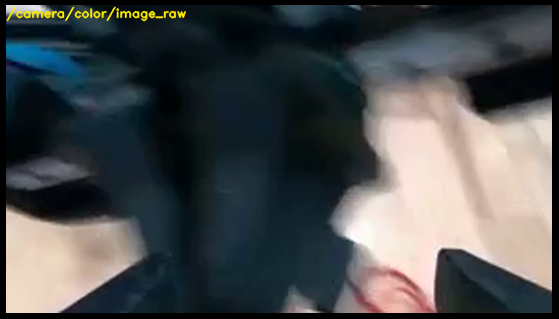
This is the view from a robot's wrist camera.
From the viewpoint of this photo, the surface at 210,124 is 5.3 in away.
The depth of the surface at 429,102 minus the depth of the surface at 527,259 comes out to 4.7 in.
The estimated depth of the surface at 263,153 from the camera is 5.2 in.
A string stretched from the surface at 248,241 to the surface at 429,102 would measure 16.1 in.
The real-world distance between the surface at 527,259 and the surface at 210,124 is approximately 12.4 in.
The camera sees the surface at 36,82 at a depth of 6.8 in.
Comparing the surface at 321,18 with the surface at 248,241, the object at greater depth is the surface at 321,18.
